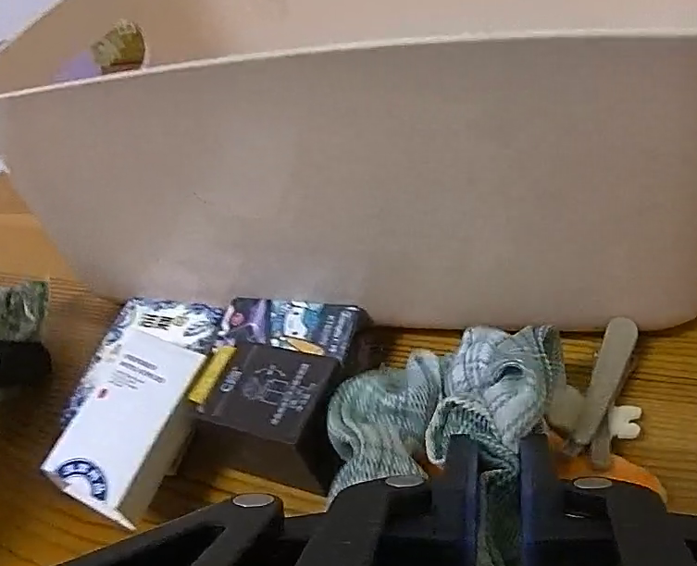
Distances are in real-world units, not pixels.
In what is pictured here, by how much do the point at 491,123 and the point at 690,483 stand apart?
118mm

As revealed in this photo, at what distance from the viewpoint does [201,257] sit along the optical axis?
0.779 ft

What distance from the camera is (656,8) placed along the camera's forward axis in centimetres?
29.3

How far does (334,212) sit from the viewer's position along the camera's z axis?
0.201 metres

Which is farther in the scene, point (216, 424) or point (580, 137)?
point (216, 424)

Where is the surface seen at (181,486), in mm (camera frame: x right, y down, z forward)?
(-59, 68, 226)

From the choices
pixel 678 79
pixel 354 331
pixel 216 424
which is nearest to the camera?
pixel 678 79

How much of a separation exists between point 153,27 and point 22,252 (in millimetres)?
142

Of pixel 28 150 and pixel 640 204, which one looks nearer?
pixel 640 204

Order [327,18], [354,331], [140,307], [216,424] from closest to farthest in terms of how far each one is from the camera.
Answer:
[216,424] → [354,331] → [140,307] → [327,18]

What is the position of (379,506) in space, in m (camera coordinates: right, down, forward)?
(0.003, 0.030, 0.092)

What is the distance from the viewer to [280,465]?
0.665ft

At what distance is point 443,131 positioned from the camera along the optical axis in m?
0.168

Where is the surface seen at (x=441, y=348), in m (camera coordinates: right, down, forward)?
(0.032, 0.022, 0.236)

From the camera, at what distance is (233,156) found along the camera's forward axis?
194 millimetres

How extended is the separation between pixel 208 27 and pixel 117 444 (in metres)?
0.264

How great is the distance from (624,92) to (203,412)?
0.487 ft

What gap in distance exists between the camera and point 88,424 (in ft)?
0.678

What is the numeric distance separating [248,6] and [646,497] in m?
0.357

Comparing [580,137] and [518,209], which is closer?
[580,137]

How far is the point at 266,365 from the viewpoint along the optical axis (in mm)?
213

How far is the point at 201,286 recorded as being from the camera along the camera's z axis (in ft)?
0.823

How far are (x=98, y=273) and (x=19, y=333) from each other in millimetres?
47
